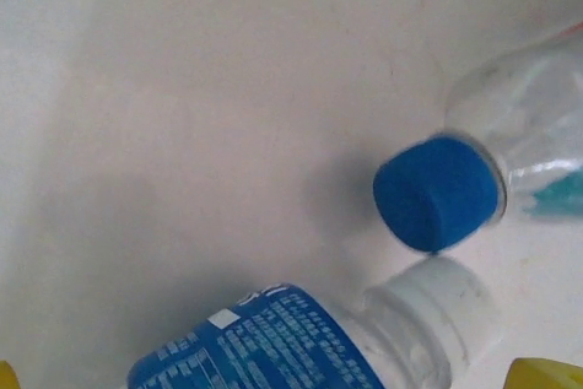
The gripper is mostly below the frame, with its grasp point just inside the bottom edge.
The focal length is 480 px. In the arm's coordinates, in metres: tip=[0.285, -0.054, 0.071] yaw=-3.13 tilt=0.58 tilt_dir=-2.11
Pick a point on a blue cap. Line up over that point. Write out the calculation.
Blue cap: pixel (436, 193)
Going straight down, the gripper lands at: (200, 326)
Gap right in the image ≈ 0.054 m
Gap up in the image ≈ 0.038 m
Image right, in the arm's axes = (cos(yaw), sin(yaw)) = (cos(-3.13), sin(-3.13)) = (-1.000, -0.012)
Image up, in the arm's axes = (-sin(yaw), cos(yaw)) = (0.012, -1.000)
Move = gap right * image right + gap up * image up = 0.054 * (-1.000, -0.012) + 0.038 * (0.012, -1.000) = (-0.054, -0.039) m
Goal = tip + move = (0.285, -0.054) + (-0.054, -0.039) = (0.231, -0.093) m
Length of the move = sqrt((-0.054)^2 + (-0.039)^2) = 0.067 m
Lined up already (within 0.02 m)? 0.067 >= 0.02, so no
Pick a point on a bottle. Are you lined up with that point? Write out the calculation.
Bottle: pixel (539, 141)
Going straight down, the gripper lands at: (200, 326)
Gap right in the image ≈ 0.087 m
Gap up in the image ≈ 0.052 m
Image right, in the arm's axes = (cos(yaw), sin(yaw)) = (cos(-3.13), sin(-3.13)) = (-1.000, -0.012)
Image up, in the arm's axes = (-sin(yaw), cos(yaw)) = (0.012, -1.000)
Move = gap right * image right + gap up * image up = 0.087 * (-1.000, -0.012) + 0.052 * (0.012, -1.000) = (-0.086, -0.053) m
Goal = tip + move = (0.285, -0.054) + (-0.086, -0.053) = (0.199, -0.107) m
Length of the move = sqrt((-0.086)^2 + (-0.053)^2) = 0.101 m
Lined up (within 0.02 m)? 0.101 >= 0.02, so no
